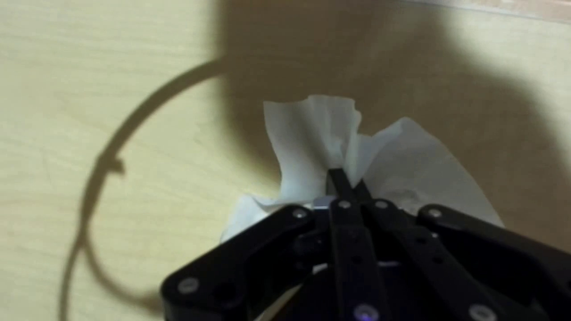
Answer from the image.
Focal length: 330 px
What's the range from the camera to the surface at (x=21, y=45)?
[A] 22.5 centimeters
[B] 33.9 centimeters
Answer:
A
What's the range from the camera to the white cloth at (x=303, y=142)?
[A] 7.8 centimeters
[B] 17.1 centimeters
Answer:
B
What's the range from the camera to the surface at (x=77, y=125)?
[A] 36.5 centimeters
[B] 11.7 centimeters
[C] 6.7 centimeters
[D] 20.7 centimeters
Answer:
D
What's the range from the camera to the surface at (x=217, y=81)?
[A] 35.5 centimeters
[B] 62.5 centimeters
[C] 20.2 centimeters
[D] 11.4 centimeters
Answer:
C
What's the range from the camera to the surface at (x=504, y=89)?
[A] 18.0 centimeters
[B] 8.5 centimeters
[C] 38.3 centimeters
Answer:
A
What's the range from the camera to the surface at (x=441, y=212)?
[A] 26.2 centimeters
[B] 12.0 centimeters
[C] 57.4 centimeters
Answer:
B
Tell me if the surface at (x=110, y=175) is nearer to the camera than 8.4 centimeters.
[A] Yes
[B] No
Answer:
B
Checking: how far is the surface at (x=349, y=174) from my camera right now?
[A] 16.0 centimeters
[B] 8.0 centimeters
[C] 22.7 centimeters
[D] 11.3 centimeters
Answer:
A
